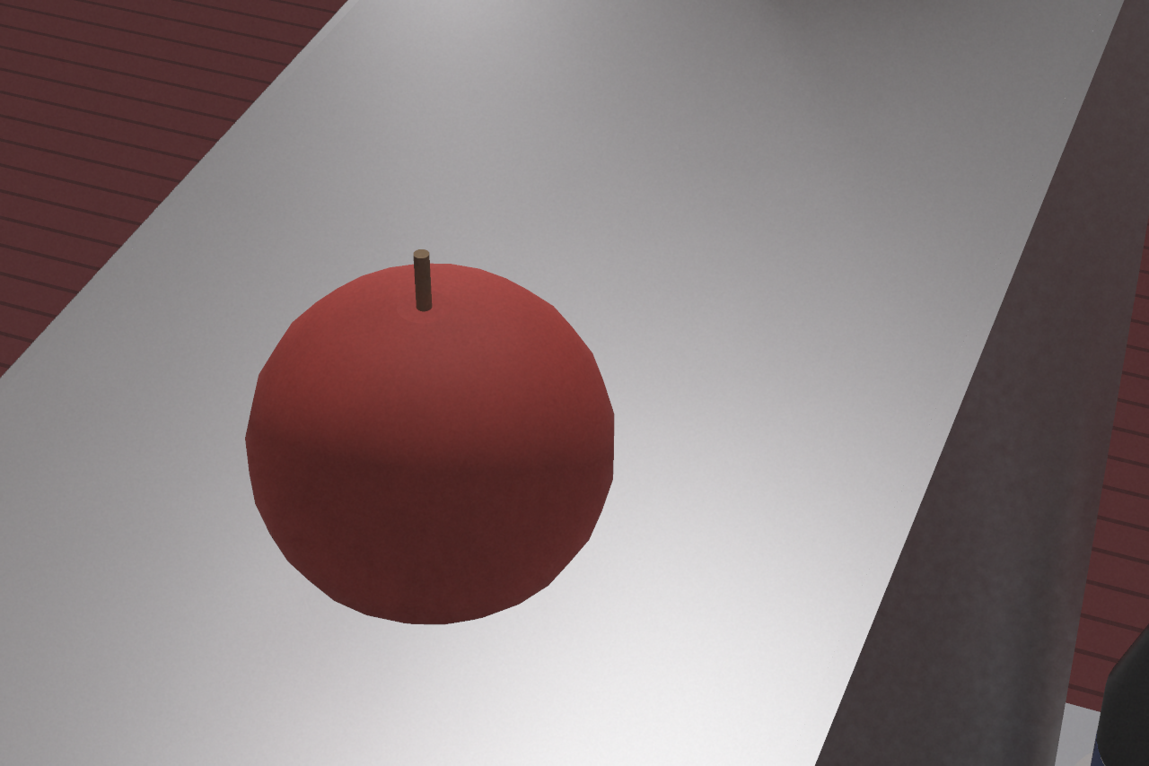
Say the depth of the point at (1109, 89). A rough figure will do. about 58 cm
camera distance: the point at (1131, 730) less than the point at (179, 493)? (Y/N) N
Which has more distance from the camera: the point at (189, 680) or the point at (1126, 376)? the point at (1126, 376)
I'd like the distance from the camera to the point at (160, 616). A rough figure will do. about 40 cm
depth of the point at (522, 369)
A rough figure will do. about 37 cm
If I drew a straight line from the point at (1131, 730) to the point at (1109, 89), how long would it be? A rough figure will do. about 31 cm
